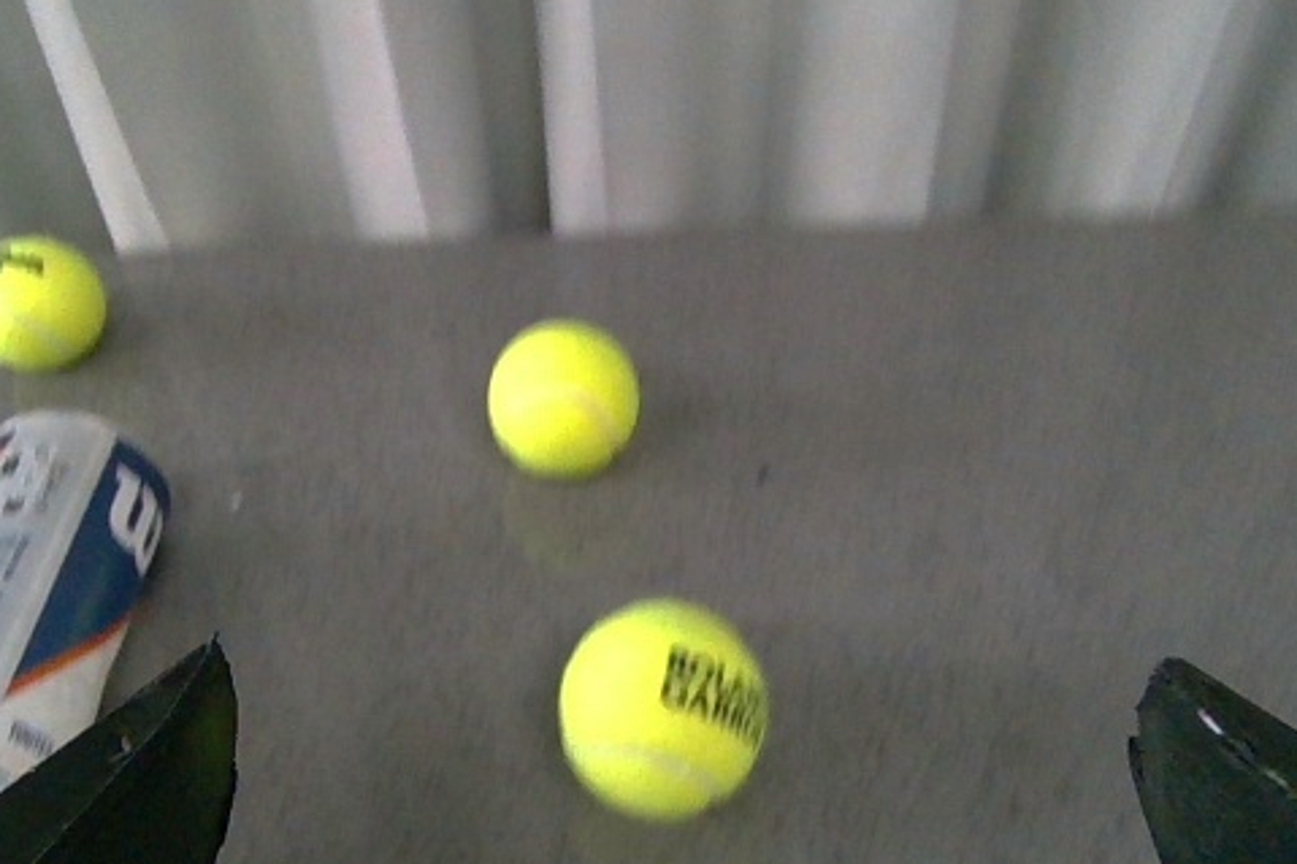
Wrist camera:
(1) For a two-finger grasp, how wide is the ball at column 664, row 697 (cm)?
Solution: 6.8 cm
